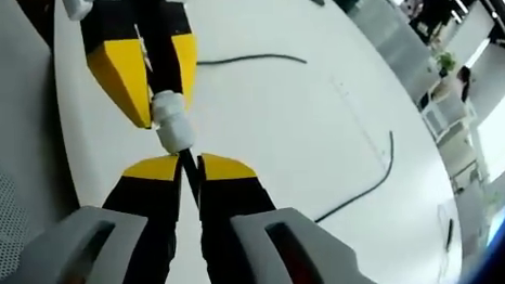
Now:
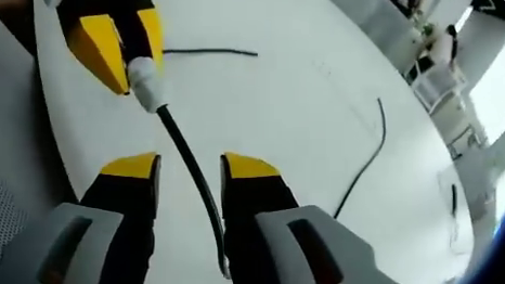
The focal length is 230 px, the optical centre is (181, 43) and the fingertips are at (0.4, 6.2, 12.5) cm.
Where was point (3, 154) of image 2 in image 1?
[8, 145]
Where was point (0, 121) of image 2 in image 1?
[8, 111]
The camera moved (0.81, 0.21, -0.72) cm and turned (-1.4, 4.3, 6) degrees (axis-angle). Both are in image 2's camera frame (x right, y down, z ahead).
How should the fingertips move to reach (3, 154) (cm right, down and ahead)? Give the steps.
Same point in image 1: (8, 145)
Lens distortion: too large to triangulate
Depth by eye ≈ 16.6 cm
Right of the camera ≈ -18.8 cm
Down from the camera ≈ 11.7 cm
Offset = (right, down, depth) - fingertips = (-18.8, 11.7, 16.6) - (0.4, 6.2, 12.5) = (-19.2, 5.5, 4.1) cm
Between the fingers? no
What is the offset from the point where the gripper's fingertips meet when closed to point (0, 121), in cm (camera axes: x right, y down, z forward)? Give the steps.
Same point in image 1: (8, 111)
Lens distortion: too large to triangulate
Depth by eye ≈ 18.5 cm
Right of the camera ≈ -20.2 cm
Down from the camera ≈ 8.7 cm
Offset = (right, down, depth) - fingertips = (-20.2, 8.7, 18.5) - (0.4, 6.2, 12.5) = (-20.6, 2.5, 6.0) cm
Between the fingers? no
